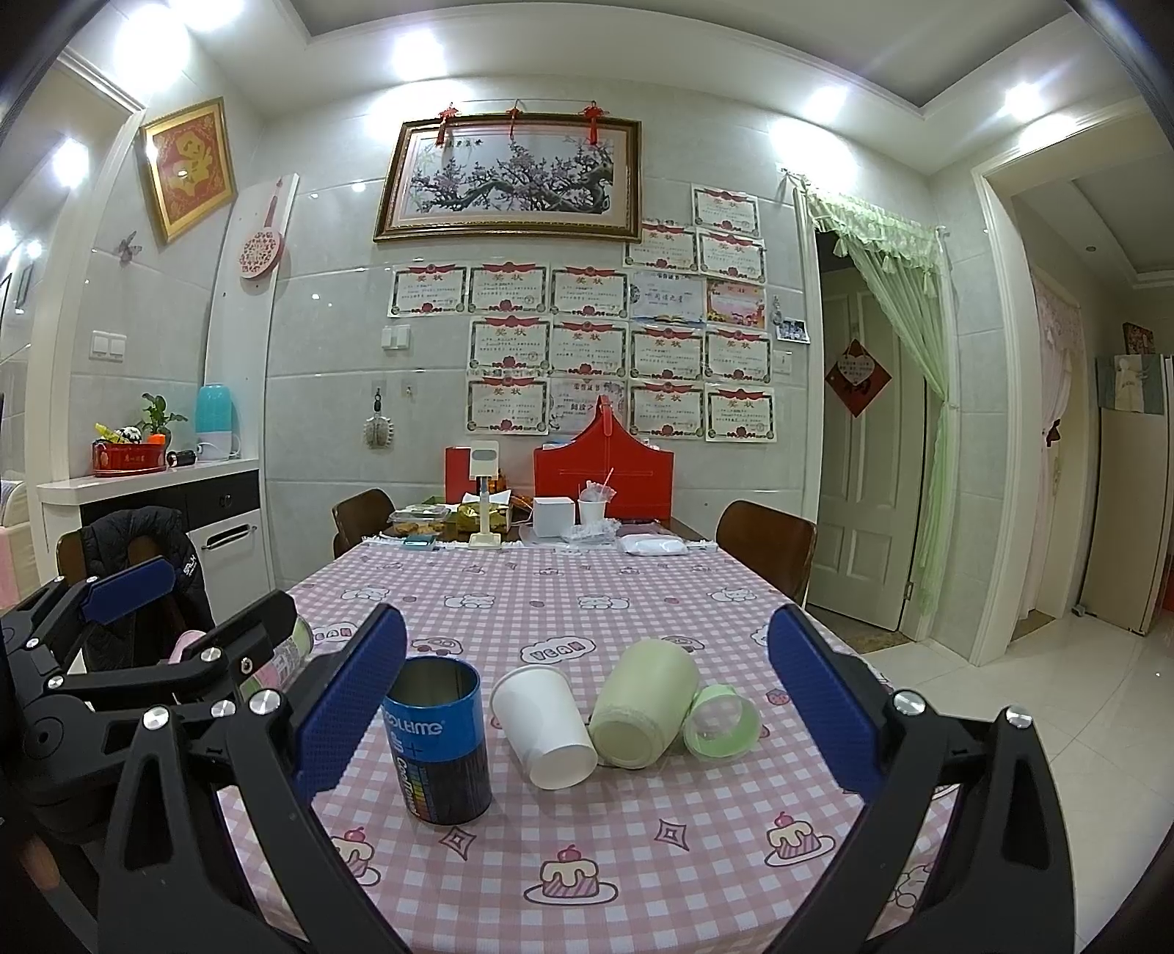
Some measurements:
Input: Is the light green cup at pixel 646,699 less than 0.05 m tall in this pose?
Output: no
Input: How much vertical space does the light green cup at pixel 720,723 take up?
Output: approx. 0.057 m
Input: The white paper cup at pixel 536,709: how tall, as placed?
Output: approx. 0.068 m
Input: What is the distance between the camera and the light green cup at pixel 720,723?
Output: approx. 0.327 m
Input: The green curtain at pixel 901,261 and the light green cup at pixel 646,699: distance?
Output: approx. 2.165 m
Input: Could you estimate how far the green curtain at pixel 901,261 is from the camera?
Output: approx. 1.509 m
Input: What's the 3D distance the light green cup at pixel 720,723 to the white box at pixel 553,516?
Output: approx. 0.817 m
